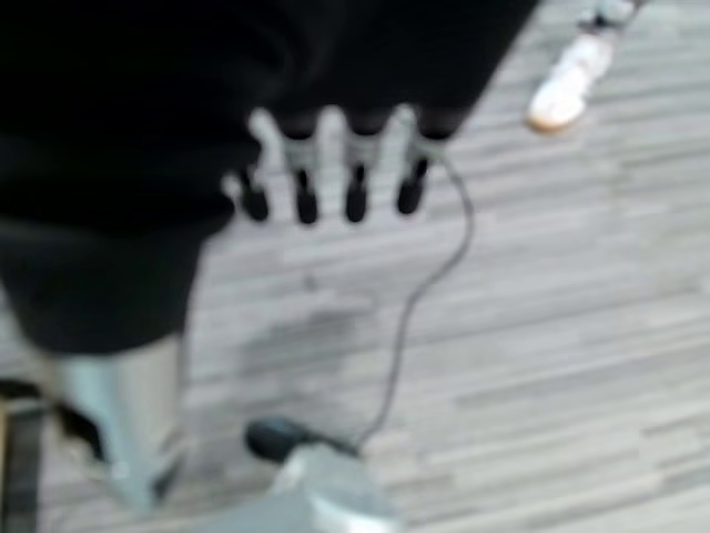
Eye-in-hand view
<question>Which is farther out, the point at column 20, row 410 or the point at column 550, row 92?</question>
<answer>The point at column 550, row 92</answer>
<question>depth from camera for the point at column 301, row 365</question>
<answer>About 25.2 inches</answer>
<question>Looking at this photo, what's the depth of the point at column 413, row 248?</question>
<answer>About 28.2 inches</answer>
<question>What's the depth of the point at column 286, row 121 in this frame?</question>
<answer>About 4.6 inches</answer>
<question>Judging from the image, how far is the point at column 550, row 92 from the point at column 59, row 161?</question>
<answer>About 37.7 inches</answer>
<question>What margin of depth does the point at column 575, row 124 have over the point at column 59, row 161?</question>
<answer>About 28.1 inches</answer>
